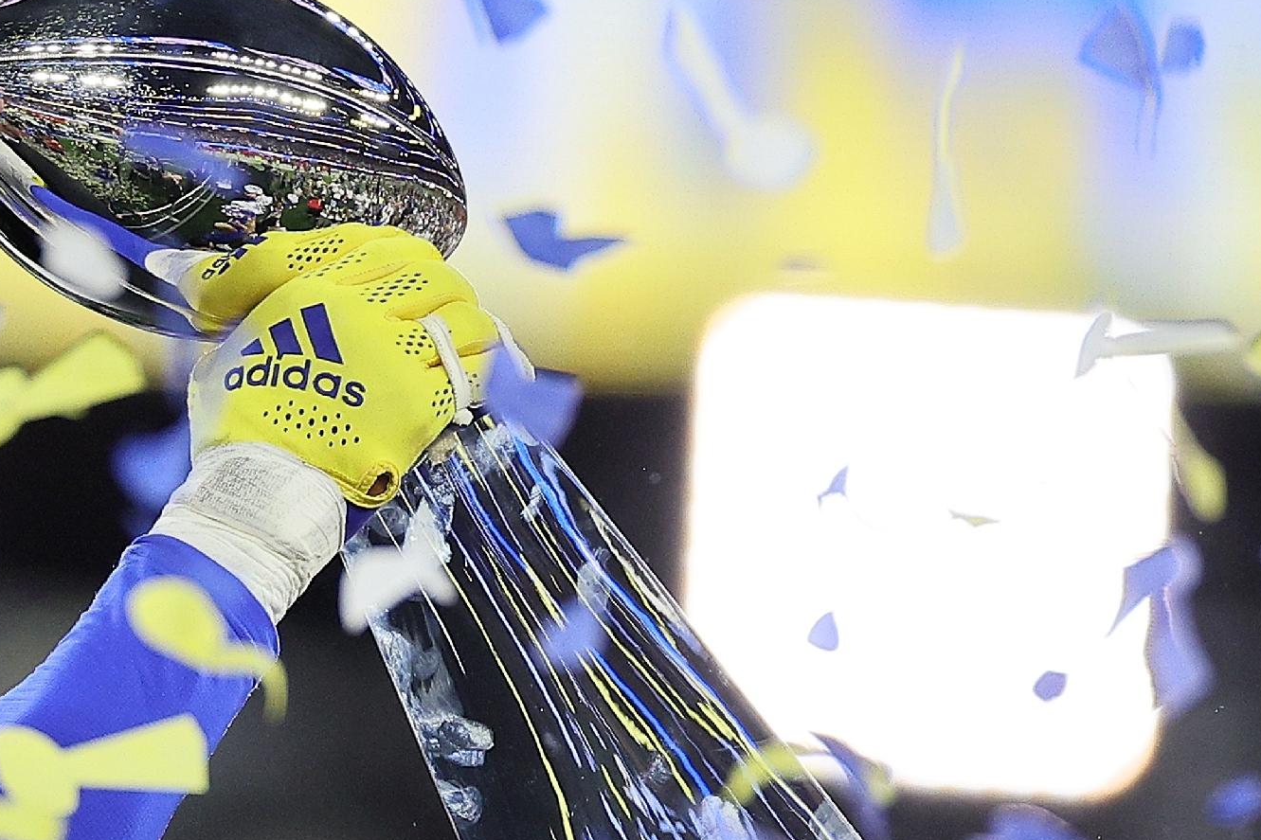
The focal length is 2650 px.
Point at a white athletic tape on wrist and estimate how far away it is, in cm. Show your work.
Position in the image: (259, 518)
Edge pixels: (186, 478), (332, 556)
Apparent size = sqrt((332 - 186)^2 + (556 - 478)^2) = 166 px
Physical size ≈ 7.2 cm
Depth = focal length * physical size / apparent size = 2650 * 7.2 / 166 = 114.9 cm
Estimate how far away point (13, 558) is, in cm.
158.8
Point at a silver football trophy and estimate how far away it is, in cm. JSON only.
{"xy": [515, 532], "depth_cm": 127.1}
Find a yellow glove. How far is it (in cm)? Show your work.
Position in the image: (338, 354)
Edge pixels: (197, 366), (495, 340)
Apparent size = sqrt((495 - 197)^2 + (366 - 340)^2) = 299 px
Physical size ≈ 13.4 cm
Depth = focal length * physical size / apparent size = 2650 * 13.4 / 299 = 118.8 cm
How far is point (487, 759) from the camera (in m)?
1.27
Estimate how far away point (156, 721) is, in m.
1.08
